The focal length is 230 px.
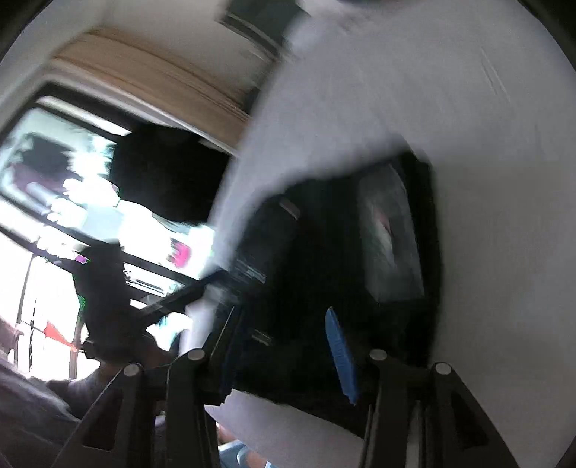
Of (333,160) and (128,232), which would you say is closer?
(333,160)

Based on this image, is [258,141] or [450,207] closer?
[450,207]

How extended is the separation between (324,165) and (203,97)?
1.64m

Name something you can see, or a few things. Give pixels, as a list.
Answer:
- dark cloth (321, 255)

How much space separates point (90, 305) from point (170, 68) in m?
1.90

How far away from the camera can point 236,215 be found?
49.8cm

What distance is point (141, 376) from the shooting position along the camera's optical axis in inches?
2.21

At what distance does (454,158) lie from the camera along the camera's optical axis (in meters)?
0.15

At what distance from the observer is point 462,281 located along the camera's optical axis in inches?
4.75

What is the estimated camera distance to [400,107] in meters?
0.24

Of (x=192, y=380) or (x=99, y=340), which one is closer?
(x=192, y=380)

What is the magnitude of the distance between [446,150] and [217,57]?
210.4 centimetres

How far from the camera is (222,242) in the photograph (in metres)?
0.49

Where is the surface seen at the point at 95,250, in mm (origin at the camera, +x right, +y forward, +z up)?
(-166, 145, -11)

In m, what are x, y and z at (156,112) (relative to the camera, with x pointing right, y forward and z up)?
(-0.891, 1.227, 0.852)

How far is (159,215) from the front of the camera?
1.08 meters

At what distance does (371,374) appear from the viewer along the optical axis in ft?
0.21

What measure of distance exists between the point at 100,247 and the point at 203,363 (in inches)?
6.14
